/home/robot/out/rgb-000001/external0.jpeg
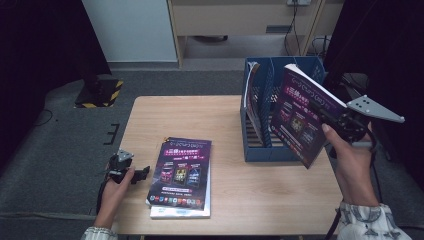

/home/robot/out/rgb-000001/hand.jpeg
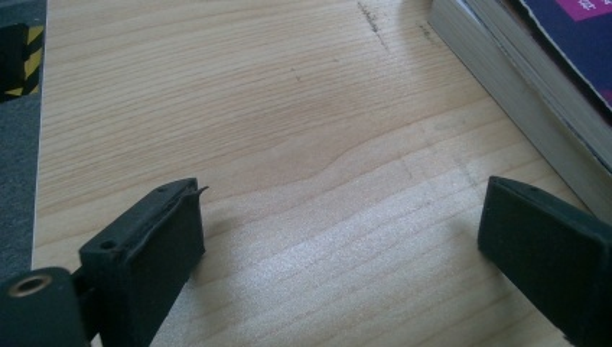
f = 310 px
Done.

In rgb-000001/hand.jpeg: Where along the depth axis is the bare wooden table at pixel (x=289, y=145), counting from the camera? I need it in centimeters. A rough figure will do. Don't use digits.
Twelve centimetres.
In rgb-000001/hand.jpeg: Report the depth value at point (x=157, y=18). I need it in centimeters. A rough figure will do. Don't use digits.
Fifteen centimetres.
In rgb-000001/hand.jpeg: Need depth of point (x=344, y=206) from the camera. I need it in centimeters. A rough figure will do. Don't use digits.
Eleven centimetres.
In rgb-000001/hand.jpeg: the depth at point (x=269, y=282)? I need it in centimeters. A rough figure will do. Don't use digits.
Ten centimetres.
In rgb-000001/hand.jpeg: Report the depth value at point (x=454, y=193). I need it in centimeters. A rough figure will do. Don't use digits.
Eleven centimetres.
